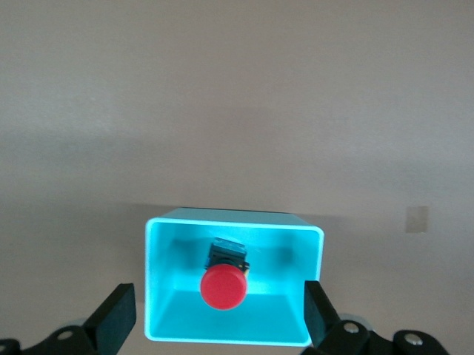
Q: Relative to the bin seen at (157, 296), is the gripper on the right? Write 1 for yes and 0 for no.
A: 1
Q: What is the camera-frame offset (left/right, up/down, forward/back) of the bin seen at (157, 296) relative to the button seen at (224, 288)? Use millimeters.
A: left 62 millimeters, down 20 millimeters and forward 30 millimeters
